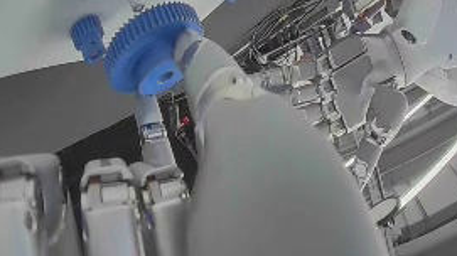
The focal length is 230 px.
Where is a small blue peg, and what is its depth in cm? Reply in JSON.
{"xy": [88, 34], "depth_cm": 12.5}
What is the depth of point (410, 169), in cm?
347.9
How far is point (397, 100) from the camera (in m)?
0.196
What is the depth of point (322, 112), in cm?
25.8
